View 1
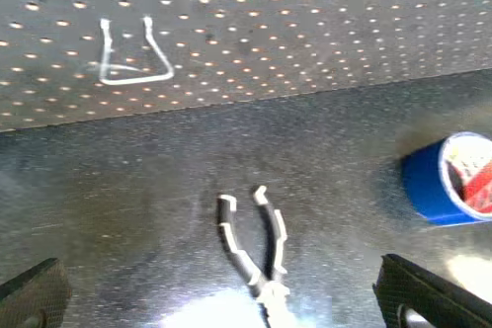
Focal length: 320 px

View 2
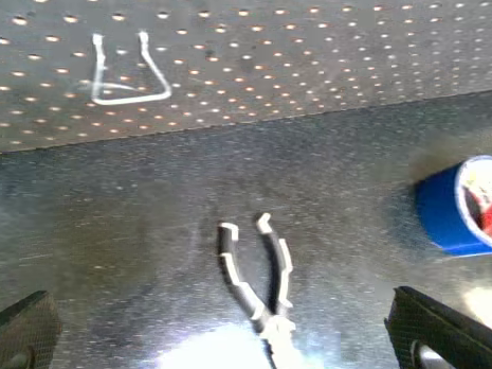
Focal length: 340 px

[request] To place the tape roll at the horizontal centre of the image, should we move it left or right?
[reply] Left.
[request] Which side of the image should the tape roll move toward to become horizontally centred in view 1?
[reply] Left.
